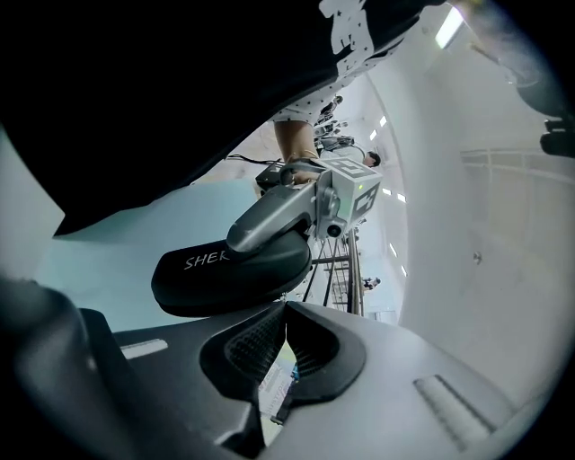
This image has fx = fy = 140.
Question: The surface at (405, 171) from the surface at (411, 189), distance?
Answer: 0.37 m.

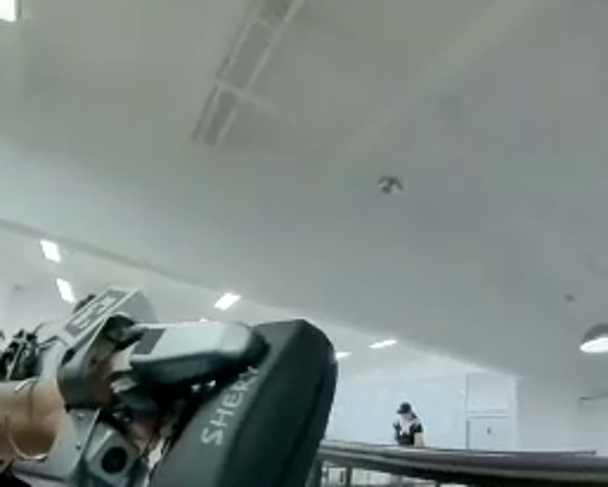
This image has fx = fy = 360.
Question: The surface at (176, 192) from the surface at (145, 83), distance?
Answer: 1.00 m.

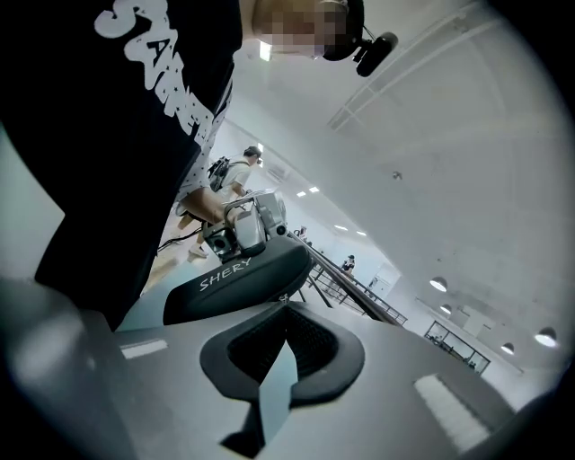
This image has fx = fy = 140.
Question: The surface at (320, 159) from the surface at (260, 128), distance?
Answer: 1.52 m.

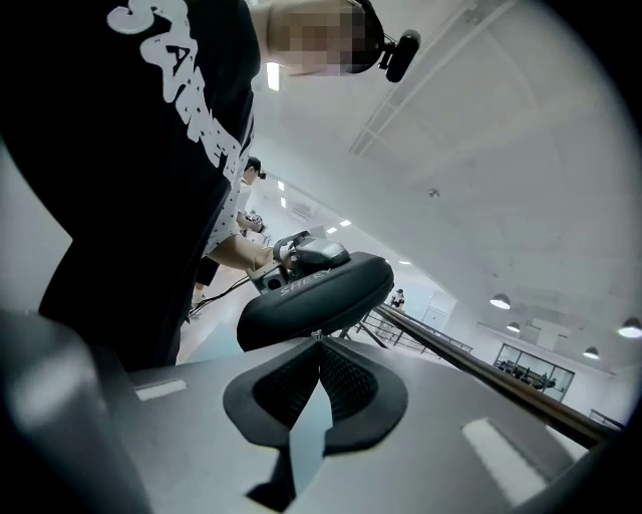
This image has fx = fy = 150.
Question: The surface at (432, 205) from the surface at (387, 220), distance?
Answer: 1.26 m.

